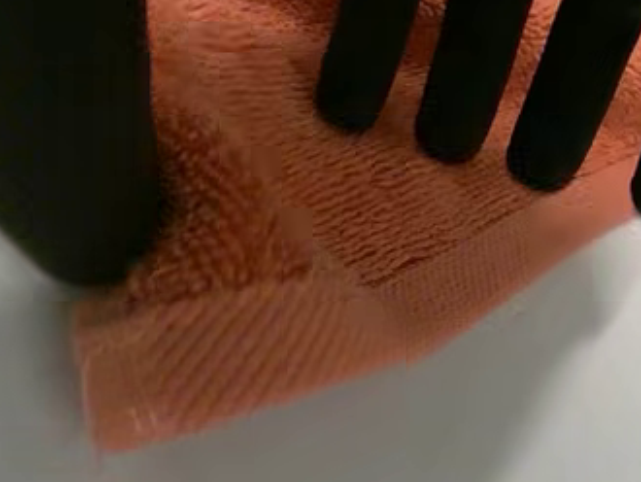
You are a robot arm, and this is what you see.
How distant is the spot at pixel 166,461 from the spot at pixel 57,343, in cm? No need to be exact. 2 cm
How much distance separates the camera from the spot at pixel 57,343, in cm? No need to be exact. 10 cm
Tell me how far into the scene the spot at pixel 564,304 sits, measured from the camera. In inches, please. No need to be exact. 6 in
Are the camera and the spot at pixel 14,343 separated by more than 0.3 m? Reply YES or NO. NO
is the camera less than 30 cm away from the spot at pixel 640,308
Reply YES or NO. YES
